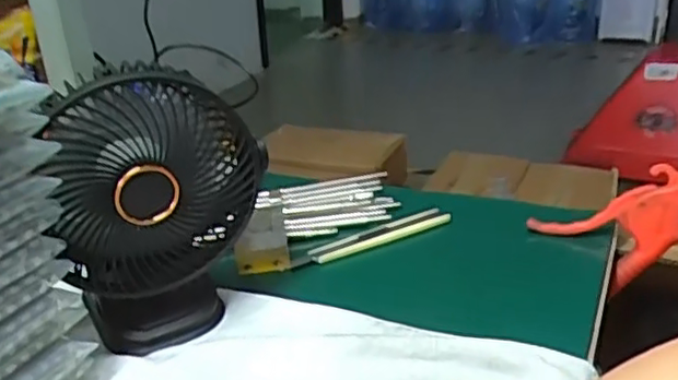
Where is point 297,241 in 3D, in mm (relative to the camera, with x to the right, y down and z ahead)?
(-36, 45, 622)

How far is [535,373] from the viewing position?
42.4 cm

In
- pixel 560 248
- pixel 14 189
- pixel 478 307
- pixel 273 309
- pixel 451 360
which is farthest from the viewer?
pixel 478 307

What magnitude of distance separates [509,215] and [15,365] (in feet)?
1.29

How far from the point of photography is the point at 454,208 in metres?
0.63

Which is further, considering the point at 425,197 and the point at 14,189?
the point at 425,197

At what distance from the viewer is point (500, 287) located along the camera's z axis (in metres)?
0.63

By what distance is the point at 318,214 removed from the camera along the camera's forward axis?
64.8 cm

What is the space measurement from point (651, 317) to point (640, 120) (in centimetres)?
159.2

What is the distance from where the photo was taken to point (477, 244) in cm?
61.8

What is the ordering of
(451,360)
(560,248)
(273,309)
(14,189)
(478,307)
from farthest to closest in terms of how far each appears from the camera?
(478,307)
(560,248)
(273,309)
(451,360)
(14,189)

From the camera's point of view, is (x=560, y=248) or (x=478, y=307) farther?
(x=478, y=307)

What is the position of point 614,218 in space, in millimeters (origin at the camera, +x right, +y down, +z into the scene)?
(212, 22, 552)

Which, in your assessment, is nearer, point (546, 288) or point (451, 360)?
point (451, 360)

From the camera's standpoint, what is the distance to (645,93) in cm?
210.3

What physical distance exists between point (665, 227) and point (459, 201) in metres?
0.17

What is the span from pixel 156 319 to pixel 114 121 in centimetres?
14.1

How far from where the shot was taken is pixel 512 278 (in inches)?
24.37

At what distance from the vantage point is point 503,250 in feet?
2.00

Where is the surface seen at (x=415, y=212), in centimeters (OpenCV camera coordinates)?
(6.7, 2.0, 63.5)

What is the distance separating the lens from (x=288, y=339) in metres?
0.47

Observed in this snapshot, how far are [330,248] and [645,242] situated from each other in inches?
9.75

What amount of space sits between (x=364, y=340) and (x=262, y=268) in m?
0.14
